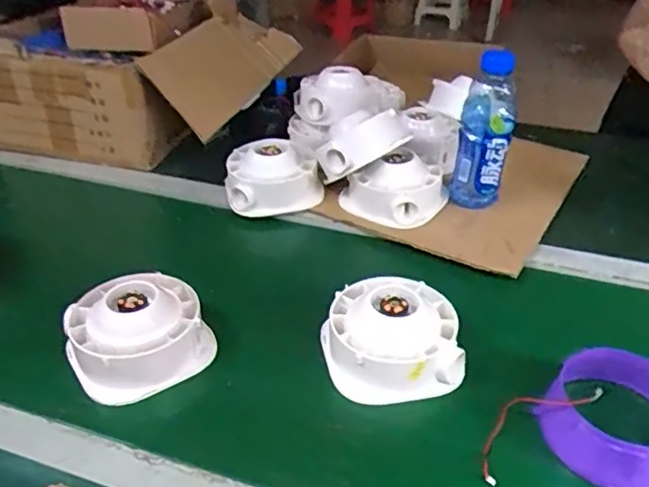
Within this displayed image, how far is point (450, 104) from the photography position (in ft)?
3.29

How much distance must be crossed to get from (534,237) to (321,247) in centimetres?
27.8

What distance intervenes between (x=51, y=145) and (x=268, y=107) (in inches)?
16.78

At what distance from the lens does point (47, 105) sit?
108.4 centimetres

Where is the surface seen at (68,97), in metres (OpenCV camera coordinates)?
(-0.422, -0.239, 0.987)

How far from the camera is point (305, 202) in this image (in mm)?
845

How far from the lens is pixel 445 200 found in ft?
2.72

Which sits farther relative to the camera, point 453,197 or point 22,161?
point 22,161

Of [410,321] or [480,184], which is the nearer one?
[410,321]

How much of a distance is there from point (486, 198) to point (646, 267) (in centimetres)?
21.5

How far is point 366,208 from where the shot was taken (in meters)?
0.79

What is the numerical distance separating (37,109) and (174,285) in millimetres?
639

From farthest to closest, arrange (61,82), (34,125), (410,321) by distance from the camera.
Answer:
(34,125), (61,82), (410,321)

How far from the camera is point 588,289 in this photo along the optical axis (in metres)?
0.73

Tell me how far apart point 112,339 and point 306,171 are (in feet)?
1.16

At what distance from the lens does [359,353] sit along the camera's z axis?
1.855 ft

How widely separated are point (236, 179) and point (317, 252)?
0.16m

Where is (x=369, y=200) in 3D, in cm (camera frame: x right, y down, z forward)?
(5.9, -5.7, 79.4)

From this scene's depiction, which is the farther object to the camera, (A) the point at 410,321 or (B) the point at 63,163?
(B) the point at 63,163

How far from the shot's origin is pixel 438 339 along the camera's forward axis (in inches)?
22.91

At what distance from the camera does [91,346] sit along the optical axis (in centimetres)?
57.9

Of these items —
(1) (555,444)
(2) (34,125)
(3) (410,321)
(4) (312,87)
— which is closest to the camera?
(1) (555,444)

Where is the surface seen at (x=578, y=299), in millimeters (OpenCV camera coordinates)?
(313, 69, 736)
